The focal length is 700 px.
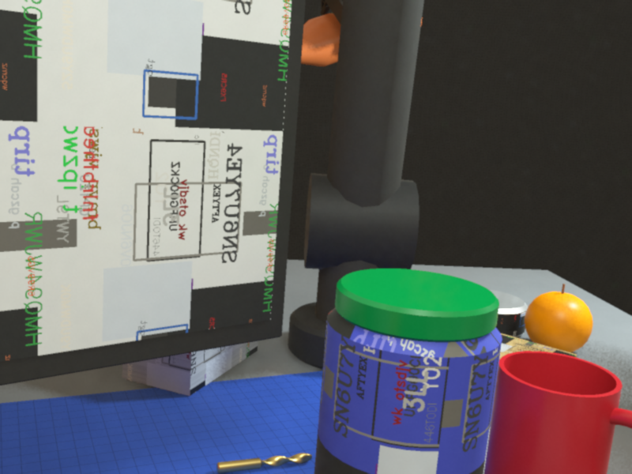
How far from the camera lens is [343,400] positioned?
0.339 metres

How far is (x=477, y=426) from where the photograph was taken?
1.106 feet

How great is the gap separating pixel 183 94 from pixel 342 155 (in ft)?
0.916

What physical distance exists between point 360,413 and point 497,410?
0.476 ft

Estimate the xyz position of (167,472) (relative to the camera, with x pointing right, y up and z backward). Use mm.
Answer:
(-93, -147, -439)

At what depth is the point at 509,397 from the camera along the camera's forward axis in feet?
1.404

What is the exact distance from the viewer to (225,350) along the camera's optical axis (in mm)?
594

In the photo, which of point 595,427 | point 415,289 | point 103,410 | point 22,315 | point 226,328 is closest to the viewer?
point 22,315

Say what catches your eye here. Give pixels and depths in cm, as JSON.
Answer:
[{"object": "jar", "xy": [408, 374], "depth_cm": 32.0}]

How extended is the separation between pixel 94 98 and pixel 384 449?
0.207m

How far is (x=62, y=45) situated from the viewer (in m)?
0.297

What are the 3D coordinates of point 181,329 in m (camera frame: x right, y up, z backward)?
(-0.069, -0.048, -0.360)

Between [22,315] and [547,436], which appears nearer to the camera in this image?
[22,315]

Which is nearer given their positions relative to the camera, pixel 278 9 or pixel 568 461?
pixel 278 9

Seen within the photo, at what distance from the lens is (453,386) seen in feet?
1.059

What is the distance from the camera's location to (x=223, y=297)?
371 millimetres

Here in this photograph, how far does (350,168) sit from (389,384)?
302 millimetres

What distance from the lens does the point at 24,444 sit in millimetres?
459
